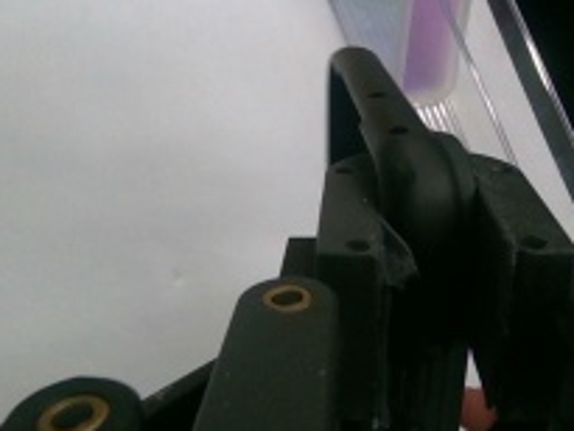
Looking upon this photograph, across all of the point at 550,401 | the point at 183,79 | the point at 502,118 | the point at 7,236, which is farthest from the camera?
the point at 502,118

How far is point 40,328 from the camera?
0.211 metres

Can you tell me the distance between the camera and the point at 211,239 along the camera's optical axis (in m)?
0.263

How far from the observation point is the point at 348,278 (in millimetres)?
78

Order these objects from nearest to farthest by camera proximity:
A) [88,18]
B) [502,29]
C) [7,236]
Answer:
[7,236] → [88,18] → [502,29]

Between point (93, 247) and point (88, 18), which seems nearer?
point (93, 247)

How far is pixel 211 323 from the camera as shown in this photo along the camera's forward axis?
25.0cm

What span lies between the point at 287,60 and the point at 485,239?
265mm

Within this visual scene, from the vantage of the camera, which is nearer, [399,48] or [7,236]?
[7,236]

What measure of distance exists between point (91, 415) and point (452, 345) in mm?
56

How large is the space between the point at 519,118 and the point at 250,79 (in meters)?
0.282

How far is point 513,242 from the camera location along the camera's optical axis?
7.7cm

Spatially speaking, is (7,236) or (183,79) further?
(183,79)

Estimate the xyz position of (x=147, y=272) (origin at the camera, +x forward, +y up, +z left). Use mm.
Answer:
(240, -22, 53)

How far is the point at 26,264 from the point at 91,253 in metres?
0.022

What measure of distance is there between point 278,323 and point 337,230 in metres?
0.020

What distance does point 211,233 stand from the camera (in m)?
0.264

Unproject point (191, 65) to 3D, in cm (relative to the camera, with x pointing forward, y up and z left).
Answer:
(28.9, 7.1, 4.4)

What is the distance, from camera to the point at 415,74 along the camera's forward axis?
1.255ft

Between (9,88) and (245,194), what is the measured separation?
104 mm

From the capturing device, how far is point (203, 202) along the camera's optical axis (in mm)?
267

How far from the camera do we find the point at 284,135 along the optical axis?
31.2 cm

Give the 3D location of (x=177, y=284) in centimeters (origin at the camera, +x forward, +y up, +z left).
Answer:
(24.7, -2.7, 4.2)
